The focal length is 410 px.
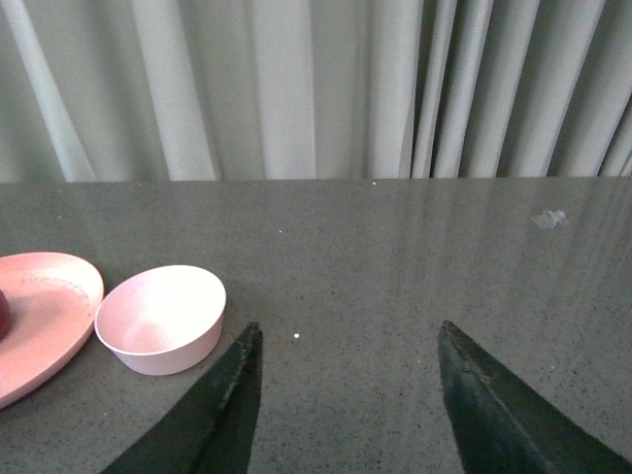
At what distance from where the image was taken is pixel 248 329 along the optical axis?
0.097 meters

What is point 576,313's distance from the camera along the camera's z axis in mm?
435

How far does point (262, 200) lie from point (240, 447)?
60.2cm

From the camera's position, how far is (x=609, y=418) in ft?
1.081

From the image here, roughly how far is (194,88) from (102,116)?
0.558ft

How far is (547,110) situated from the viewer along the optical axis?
0.647m

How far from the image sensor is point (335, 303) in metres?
0.453

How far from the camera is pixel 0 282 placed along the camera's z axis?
0.472m

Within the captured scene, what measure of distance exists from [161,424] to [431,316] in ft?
1.312

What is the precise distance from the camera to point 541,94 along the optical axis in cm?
63.9

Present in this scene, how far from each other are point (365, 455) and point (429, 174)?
52.6cm

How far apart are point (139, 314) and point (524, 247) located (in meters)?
0.480

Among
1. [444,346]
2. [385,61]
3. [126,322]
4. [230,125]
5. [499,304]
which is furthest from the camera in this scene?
[230,125]

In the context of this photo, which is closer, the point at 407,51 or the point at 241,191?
the point at 407,51

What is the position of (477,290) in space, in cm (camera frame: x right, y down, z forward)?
(18.6, 6.1, 47.0)

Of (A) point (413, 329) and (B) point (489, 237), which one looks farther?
(B) point (489, 237)

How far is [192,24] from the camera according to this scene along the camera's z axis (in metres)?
0.606

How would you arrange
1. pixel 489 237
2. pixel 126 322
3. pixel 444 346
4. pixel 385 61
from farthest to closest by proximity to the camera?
pixel 385 61 → pixel 489 237 → pixel 126 322 → pixel 444 346

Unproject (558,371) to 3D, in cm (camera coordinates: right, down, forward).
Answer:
(22.2, 12.3, 37.1)

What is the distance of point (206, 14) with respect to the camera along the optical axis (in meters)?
0.602

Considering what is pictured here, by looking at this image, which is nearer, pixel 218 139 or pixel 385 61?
pixel 385 61

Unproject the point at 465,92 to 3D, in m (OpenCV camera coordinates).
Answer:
(0.226, -0.219, 0.619)

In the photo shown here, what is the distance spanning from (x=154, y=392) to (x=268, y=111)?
45.7 centimetres
